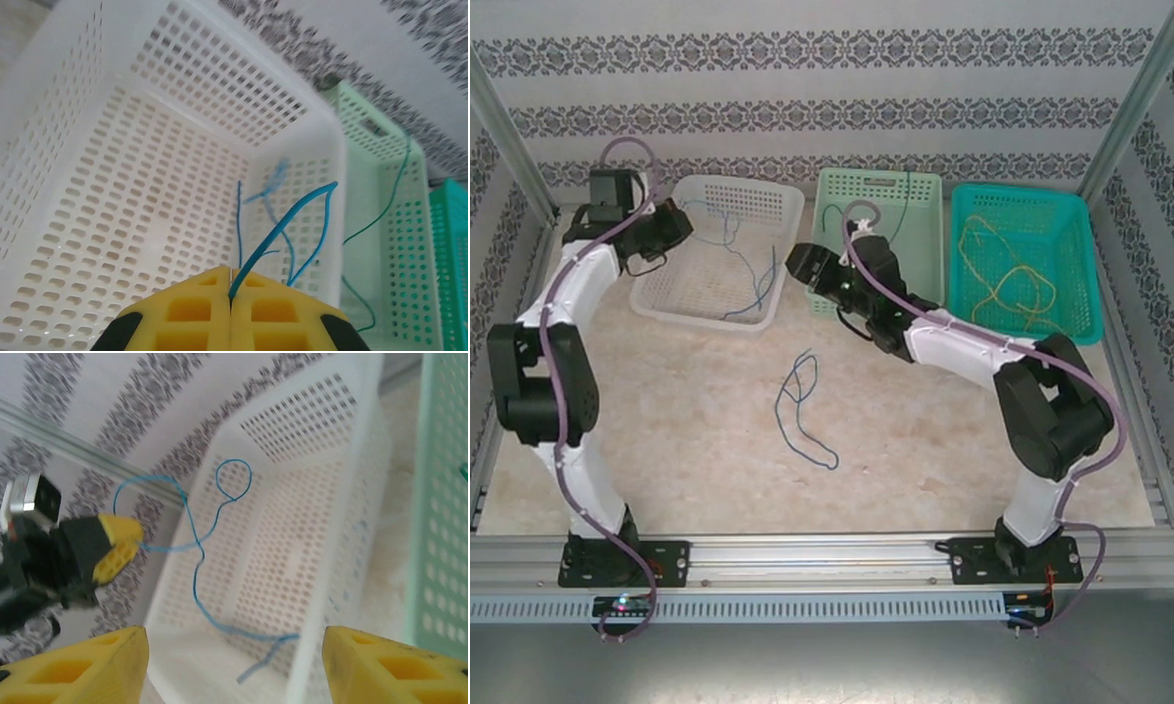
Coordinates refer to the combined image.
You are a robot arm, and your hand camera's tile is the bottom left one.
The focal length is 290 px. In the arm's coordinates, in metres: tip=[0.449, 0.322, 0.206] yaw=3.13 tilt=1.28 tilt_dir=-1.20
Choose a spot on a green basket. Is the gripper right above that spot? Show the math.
Green basket: pixel (439, 499)
Where the gripper would land: (461, 694)
Offset right in the picture ≈ 0.053 m, after correcting for the viewing angle (in raw pixels, the point is left of the landing spot)
Offset up in the picture ≈ 0.099 m
Picture right, in the arm's axes = (cos(yaw), sin(yaw)) = (cos(3.13), sin(3.13)) = (-1.000, 0.012)
Picture up, in the arm's axes = (-sin(yaw), cos(yaw)) = (-0.012, -1.000)
Move = offset right * picture right + offset up * picture up = 0.053 * (-1.000, 0.012) + 0.099 * (-0.012, -1.000) = (-0.054, -0.098) m
Goal = tip + move = (0.449, 0.322) + (-0.054, -0.098) = (0.395, 0.224) m
Length of the move = sqrt((-0.054)^2 + (-0.098)^2) = 0.112 m
Lined up (within 0.02 m)? 0.112 >= 0.02, so no
